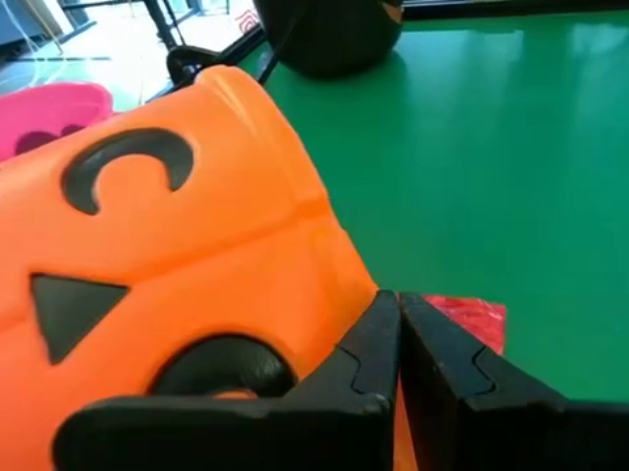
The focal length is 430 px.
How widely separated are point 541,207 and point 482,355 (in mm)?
226

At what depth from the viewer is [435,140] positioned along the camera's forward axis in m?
0.336

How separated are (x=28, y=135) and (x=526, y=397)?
13.13 inches

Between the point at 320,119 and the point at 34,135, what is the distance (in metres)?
0.225

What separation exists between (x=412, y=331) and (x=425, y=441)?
20 millimetres

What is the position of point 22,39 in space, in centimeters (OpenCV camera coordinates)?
(-277.5, -186.9, 421.9)

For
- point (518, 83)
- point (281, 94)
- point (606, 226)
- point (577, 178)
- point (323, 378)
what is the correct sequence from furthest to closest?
point (281, 94) > point (518, 83) > point (577, 178) > point (606, 226) > point (323, 378)

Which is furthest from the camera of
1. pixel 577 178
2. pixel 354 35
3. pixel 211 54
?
pixel 211 54

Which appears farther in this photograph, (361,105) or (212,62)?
(212,62)

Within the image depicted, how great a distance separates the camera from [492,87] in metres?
0.374

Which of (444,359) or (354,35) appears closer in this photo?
(444,359)

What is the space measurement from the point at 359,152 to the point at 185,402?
0.326 metres

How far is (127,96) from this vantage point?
295.1cm

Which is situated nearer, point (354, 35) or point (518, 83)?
point (518, 83)

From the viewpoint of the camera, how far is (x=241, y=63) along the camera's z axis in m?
0.556

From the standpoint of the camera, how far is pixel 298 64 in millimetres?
456

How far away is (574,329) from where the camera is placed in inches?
7.81

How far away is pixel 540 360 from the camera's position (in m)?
0.192

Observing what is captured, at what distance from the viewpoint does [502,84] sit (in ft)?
1.220

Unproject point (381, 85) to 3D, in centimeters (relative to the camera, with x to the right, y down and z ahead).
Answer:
(6.8, -15.0, 42.3)

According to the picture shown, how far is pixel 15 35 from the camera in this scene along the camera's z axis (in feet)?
13.644

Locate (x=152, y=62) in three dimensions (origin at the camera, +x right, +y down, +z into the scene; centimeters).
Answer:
(-122.1, -131.5, 329.5)

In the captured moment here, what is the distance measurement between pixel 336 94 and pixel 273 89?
83 mm
